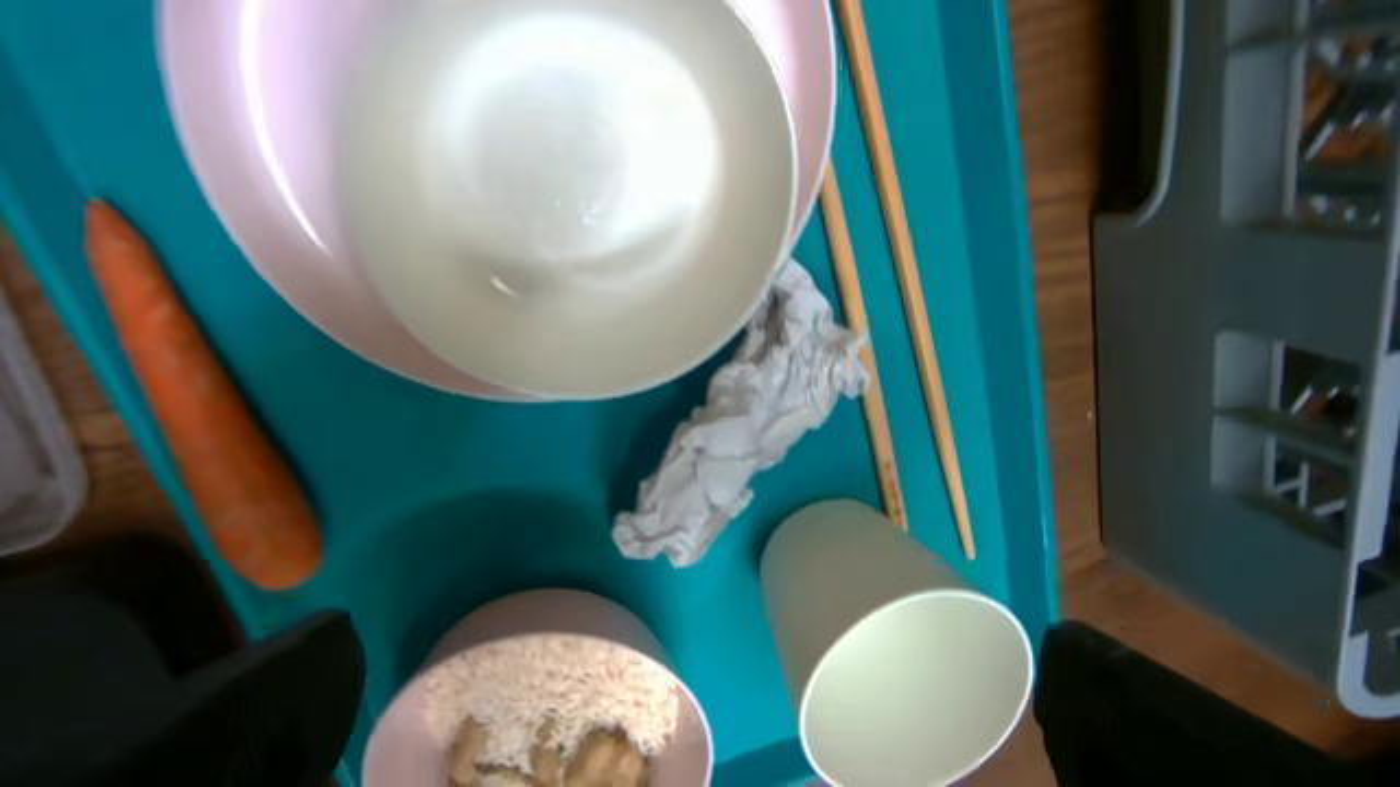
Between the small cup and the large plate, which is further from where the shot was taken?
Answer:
The small cup is further.
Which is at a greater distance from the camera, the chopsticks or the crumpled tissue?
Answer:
The chopsticks sit farther back.
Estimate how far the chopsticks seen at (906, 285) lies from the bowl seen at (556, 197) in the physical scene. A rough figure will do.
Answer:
About 0.13 meters, straight-line.
